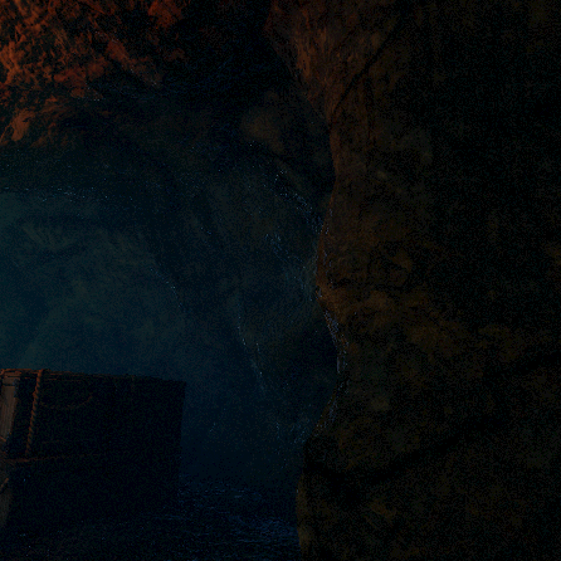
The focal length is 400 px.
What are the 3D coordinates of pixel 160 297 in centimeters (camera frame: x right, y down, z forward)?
(-294, 44, 985)

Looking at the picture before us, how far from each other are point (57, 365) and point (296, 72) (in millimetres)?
8958

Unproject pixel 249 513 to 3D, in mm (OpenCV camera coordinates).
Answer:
(-421, 3204, 5238)

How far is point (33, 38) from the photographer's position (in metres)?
3.94

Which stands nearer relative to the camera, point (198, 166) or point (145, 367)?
point (198, 166)

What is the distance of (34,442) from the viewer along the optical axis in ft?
13.9

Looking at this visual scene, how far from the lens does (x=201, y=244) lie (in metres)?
8.34

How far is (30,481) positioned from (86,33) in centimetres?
441

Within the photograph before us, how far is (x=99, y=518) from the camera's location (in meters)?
4.39

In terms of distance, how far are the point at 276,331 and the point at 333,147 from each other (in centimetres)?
411

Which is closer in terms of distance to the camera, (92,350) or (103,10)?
(103,10)

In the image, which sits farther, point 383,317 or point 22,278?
point 22,278

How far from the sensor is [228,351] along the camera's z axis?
29.1 ft

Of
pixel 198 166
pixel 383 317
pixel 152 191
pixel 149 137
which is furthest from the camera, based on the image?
pixel 152 191

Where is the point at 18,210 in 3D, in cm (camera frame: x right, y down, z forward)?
(-558, -145, 874)

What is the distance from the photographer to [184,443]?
7793 millimetres

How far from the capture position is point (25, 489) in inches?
157

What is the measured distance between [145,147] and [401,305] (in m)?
5.40

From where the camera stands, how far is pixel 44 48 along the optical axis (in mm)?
4049

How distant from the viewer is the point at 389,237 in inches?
90.7

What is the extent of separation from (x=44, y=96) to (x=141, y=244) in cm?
406

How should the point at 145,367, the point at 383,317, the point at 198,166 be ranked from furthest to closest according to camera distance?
the point at 145,367
the point at 198,166
the point at 383,317

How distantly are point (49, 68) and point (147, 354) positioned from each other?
7.08 meters
